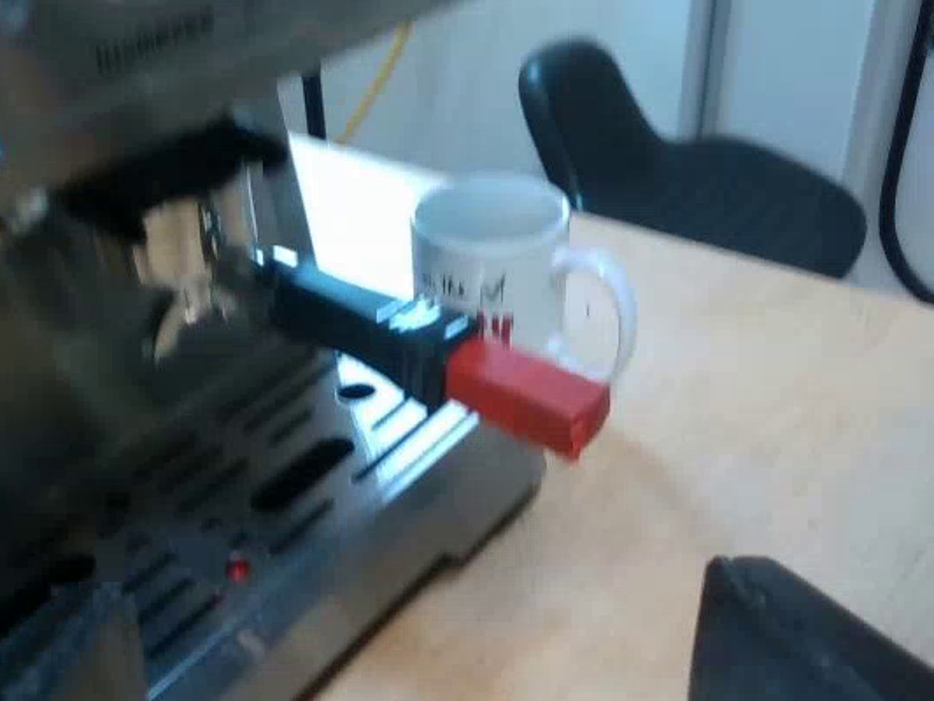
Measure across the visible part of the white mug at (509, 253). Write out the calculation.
Actual size ≈ 12.5 cm
Edge pixels: (418, 208), (634, 316)
Size in pixels = √((634 - 418)² + (316 - 208)²) = 241 px
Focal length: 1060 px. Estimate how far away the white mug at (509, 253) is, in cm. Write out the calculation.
Depth = focal length · actual size / size in pixels = 1060 · 12.5 / 241 = 55.0 cm
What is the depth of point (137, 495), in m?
0.436
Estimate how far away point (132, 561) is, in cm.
40.4
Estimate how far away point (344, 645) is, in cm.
40.7
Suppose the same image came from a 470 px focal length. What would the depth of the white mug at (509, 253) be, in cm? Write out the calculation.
Depth = focal length · actual size / size in pixels = 470 · 12.5 / 241 = 24.4 cm
